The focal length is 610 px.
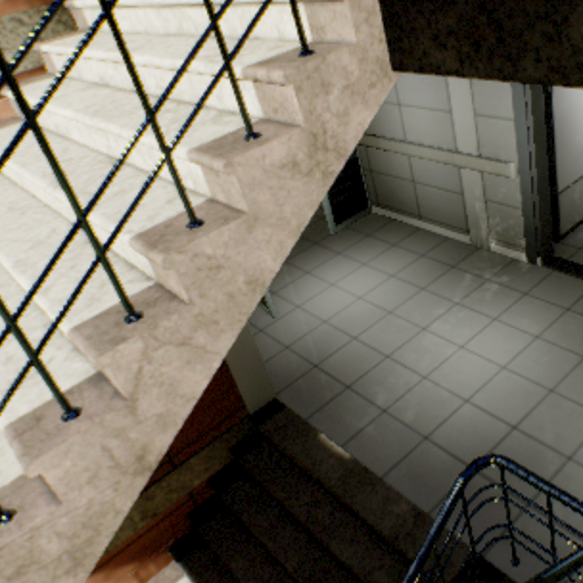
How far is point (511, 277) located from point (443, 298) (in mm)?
768

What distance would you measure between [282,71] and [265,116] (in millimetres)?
274

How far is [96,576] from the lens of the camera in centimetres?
539

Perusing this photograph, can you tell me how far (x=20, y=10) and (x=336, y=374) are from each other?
12.1 feet

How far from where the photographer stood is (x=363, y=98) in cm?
201

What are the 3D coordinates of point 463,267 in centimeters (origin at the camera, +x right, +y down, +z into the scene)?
(196, -27, 667)

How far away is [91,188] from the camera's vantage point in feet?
8.19

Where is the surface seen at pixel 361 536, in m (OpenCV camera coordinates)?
(0.54, 1.78, 4.52)

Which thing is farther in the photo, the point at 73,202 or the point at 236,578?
the point at 236,578

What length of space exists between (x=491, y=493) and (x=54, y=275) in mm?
3284

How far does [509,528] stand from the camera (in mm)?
3589

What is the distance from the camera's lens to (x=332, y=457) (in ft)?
16.4

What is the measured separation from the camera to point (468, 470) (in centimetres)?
327

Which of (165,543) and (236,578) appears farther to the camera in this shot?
(165,543)

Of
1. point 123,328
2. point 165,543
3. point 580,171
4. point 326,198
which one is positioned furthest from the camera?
point 326,198

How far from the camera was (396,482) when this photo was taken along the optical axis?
4587 mm

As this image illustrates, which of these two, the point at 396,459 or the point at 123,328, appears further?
the point at 396,459

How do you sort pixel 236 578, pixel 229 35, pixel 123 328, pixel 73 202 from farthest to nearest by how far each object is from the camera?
pixel 236 578
pixel 229 35
pixel 123 328
pixel 73 202

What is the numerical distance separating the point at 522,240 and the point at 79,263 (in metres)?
5.12

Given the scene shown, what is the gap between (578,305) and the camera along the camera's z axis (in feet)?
18.2

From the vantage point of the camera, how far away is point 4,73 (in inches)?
61.5

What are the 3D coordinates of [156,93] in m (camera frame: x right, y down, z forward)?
(-0.55, -0.86, 2.79)

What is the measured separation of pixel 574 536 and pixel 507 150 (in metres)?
3.68
